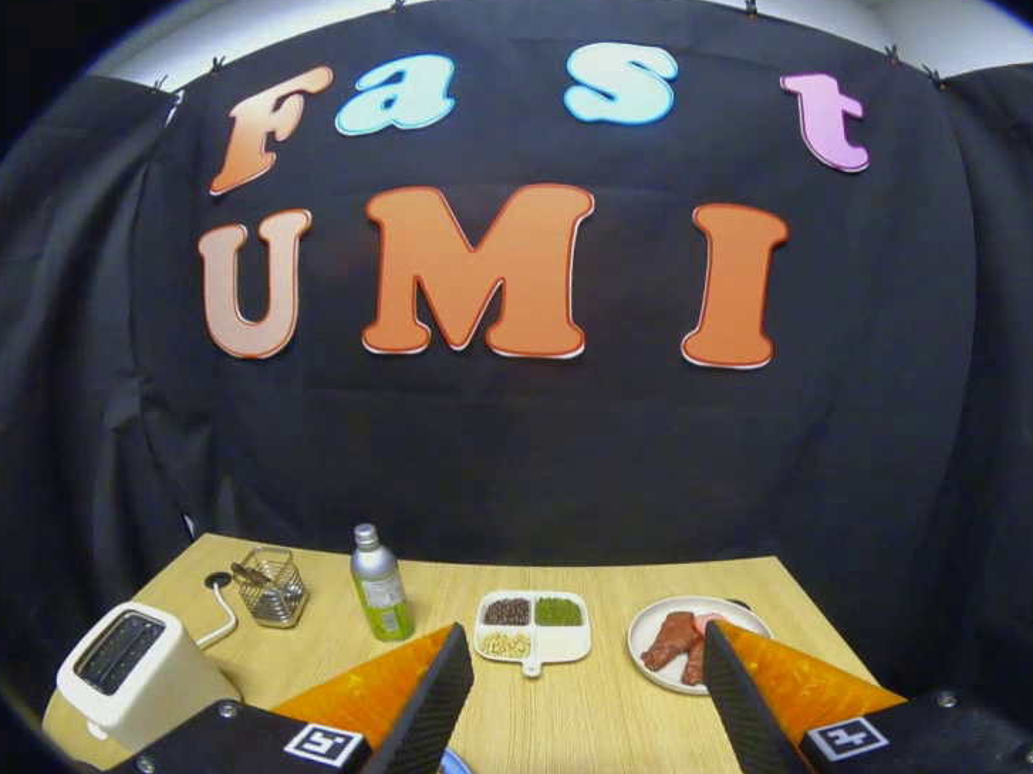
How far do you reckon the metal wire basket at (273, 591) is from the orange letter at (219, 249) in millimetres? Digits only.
740
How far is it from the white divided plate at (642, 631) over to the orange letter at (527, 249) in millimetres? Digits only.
654
